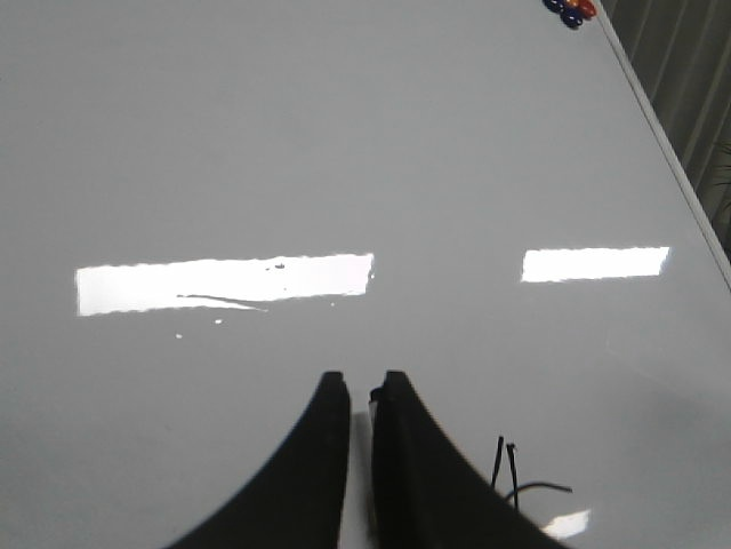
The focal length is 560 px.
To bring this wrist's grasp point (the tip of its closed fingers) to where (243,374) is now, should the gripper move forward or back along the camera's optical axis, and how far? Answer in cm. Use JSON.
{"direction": "forward", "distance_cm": 18.7}

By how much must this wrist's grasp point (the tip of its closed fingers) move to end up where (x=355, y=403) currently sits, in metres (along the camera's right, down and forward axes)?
(-0.006, 0.055, 0.211)

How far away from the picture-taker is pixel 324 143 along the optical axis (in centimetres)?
40.0

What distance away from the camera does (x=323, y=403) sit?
96 millimetres

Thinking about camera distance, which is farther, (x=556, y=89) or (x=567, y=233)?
(x=556, y=89)

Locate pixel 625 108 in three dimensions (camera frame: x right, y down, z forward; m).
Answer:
(0.298, -0.165, 0.653)

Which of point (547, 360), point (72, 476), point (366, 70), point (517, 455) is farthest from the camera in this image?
point (366, 70)

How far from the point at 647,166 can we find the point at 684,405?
10.56 inches

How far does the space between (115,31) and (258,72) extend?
0.307ft

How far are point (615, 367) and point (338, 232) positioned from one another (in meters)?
0.247

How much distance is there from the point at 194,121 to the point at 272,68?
0.087 m

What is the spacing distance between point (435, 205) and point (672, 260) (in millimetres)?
279

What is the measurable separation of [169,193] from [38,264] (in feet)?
0.255

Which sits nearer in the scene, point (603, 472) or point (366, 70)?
point (603, 472)

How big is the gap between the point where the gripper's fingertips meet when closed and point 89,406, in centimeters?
20.0

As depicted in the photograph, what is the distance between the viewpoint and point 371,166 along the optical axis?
0.411m

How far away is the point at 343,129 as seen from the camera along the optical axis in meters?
0.416

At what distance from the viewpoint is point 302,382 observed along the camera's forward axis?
1.038 feet

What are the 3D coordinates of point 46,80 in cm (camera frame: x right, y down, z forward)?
(-18.0, -9.6, 32.0)

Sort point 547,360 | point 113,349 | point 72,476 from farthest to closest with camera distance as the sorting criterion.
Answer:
point 547,360
point 113,349
point 72,476

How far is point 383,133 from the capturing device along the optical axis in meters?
0.435

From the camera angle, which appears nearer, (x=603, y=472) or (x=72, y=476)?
(x=72, y=476)

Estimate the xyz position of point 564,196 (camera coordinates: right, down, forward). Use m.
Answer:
(0.180, -0.050, 0.514)

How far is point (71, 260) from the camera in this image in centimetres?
28.7

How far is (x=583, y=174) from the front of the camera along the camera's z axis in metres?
0.546

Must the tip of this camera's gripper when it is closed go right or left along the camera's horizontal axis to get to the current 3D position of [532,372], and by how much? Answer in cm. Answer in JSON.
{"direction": "right", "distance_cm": 11.8}

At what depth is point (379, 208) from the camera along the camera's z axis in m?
0.397
